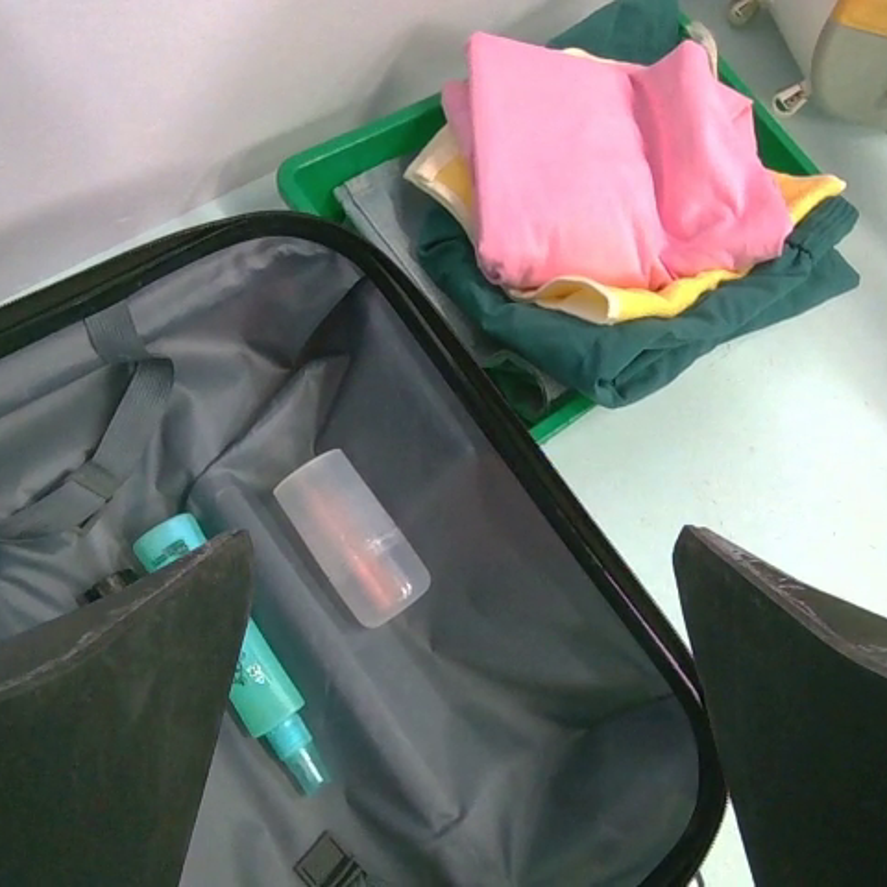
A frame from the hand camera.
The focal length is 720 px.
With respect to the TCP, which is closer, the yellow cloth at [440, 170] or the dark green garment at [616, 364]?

The dark green garment.

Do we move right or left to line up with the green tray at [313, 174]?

Left.

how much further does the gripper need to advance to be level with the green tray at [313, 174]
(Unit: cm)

About 36.8 cm.

